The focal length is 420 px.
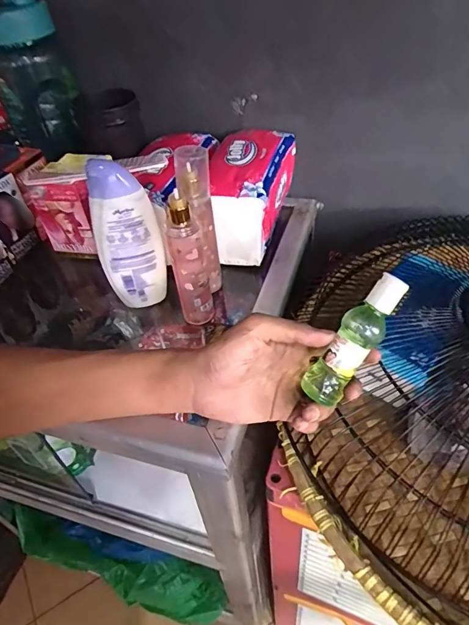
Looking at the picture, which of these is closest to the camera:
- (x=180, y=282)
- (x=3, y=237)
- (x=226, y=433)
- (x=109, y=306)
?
(x=226, y=433)

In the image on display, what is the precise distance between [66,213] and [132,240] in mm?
163

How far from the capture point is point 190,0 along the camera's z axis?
1.802 ft

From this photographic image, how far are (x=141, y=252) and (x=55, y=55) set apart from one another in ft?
1.024

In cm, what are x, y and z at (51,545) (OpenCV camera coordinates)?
(-36.5, 46.4, 84.6)

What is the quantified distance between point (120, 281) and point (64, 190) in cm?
15.4

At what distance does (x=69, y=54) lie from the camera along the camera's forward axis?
0.614 m

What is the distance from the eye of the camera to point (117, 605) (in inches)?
40.18

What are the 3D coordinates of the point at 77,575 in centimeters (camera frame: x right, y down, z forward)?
(-39.7, 66.6, 107.4)

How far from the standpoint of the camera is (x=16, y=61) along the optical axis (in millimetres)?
550

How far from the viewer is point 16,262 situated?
1.976ft

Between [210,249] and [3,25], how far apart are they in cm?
41.3

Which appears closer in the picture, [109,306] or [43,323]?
[43,323]

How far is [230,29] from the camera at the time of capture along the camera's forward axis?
27.74 inches

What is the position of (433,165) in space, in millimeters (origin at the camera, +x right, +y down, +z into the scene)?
(272, -201, 579)

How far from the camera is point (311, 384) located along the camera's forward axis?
1.146 ft

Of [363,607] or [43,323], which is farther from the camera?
[43,323]

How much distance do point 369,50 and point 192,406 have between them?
1.450ft

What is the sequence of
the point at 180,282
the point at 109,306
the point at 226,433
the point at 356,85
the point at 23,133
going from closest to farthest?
1. the point at 226,433
2. the point at 180,282
3. the point at 356,85
4. the point at 23,133
5. the point at 109,306

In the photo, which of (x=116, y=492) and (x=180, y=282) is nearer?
(x=180, y=282)

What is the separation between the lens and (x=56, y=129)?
66.2cm

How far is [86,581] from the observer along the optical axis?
106.2 cm

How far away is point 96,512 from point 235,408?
40.2 centimetres
